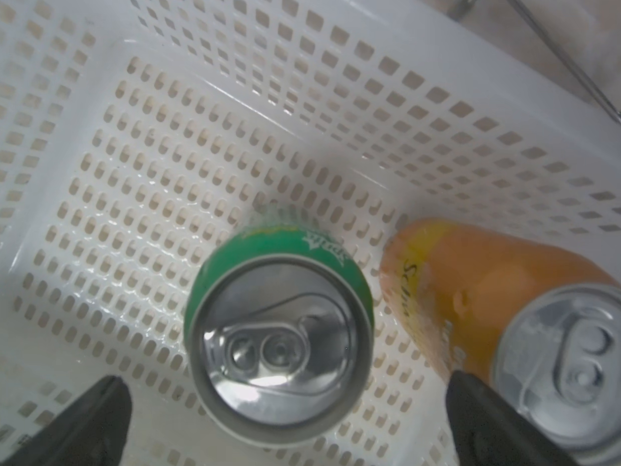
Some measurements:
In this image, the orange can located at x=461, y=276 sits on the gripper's right.
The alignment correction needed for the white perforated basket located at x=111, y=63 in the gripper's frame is 11 cm left and 6 cm up.
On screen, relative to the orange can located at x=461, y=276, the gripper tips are lower.
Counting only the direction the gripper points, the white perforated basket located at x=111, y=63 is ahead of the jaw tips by 15 cm.
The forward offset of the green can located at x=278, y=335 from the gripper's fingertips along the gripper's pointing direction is 1 cm.
